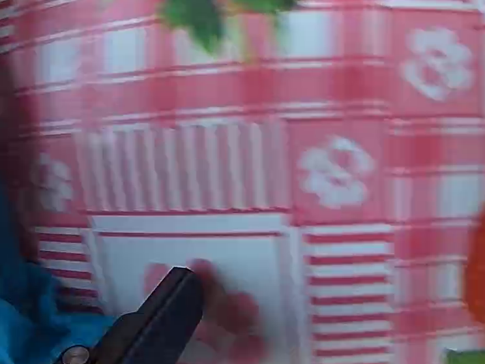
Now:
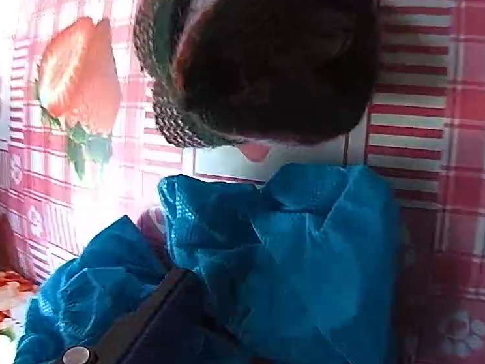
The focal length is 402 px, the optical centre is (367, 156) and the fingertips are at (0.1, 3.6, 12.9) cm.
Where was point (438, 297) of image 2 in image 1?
[22, 141]
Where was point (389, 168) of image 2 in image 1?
out of view
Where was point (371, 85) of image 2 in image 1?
out of view
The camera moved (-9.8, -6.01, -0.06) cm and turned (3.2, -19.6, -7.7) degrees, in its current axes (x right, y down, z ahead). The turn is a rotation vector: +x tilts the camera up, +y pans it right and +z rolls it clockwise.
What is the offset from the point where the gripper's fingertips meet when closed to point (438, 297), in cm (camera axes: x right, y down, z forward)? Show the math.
Same point in image 1: (22, 141)
Lens distortion: too large to triangulate
Depth by eye ≈ 13.1 cm
Right of the camera ≈ 2.4 cm
Down from the camera ≈ 4.9 cm
Offset = (right, down, depth) - fingertips = (2.4, 4.9, 13.1) - (0.1, 3.6, 12.9) = (2.3, 1.3, 0.2) cm
Between the fingers? maybe
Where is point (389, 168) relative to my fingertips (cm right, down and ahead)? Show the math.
Same point in image 1: out of view, so can't triangulate
Depth by eye ≈ 13.1 cm
Right of the camera = (x - centre x) * depth / focal length = (389 - 367) * 13.1 / 402 = 0.7 cm
Down from the camera = (y - centre y) * depth / focal length = (168 - 156) * 13.1 / 402 = 0.4 cm
Offset = (right, down, depth) - fingertips = (0.7, 0.4, 13.1) - (0.1, 3.6, 12.9) = (0.6, -3.2, 0.2) cm
Between the fingers? no
